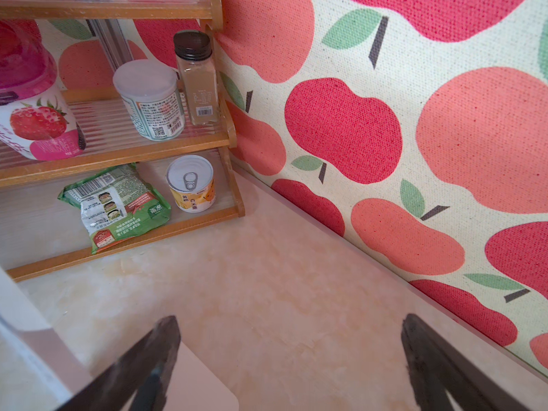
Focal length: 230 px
**How wide is the spice bottle at (196, 66) where the fingers would close on it (cm)?**
4.2 cm

**How wide is the white-lidded jar at (144, 79) where the fingers would close on it (cm)?**
6.7 cm

**Which is closer to where the photo was taken from, the white-lidded jar at (144, 79) or the can at (189, 174)?**
the white-lidded jar

